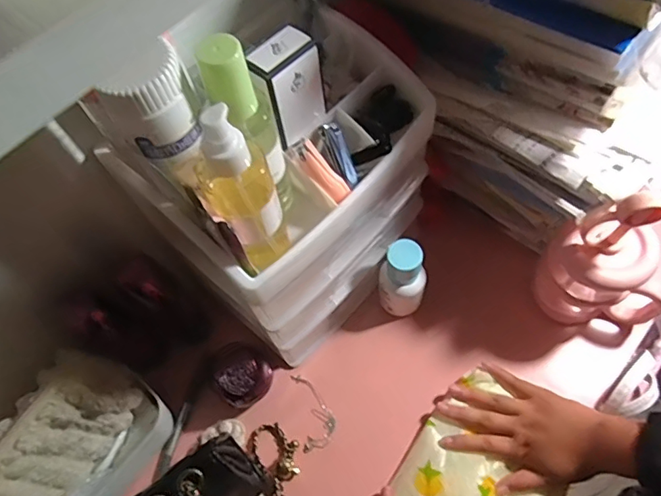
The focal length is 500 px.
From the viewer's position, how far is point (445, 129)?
1.634 feet

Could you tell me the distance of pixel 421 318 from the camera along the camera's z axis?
57.6cm

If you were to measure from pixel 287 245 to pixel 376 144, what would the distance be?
0.112 meters

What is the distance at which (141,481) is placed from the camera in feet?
1.675

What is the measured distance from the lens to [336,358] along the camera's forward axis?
1.867ft

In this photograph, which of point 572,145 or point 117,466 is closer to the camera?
point 572,145

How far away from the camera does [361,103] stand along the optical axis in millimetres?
434

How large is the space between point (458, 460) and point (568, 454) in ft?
0.337

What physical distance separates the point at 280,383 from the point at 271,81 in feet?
1.104

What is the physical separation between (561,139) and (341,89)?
0.200 m

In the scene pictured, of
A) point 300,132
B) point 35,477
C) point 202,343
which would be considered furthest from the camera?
point 202,343

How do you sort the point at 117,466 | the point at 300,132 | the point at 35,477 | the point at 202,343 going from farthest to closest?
the point at 202,343 → the point at 117,466 → the point at 35,477 → the point at 300,132

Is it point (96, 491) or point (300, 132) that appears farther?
point (96, 491)

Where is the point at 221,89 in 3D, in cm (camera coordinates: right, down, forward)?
(-6.6, -9.7, 31.1)

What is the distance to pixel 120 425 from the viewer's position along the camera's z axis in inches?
19.53

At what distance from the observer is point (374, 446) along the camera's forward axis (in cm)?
53.1

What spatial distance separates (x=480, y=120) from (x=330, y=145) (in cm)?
15.5

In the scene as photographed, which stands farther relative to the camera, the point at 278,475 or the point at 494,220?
the point at 494,220

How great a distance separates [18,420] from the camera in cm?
44.3

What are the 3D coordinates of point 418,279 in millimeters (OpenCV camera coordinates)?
(93, 34, 525)

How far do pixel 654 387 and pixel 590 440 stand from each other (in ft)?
0.428

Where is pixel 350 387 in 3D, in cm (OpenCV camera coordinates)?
(2.3, 15.7, 55.7)

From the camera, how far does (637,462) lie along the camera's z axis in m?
0.408
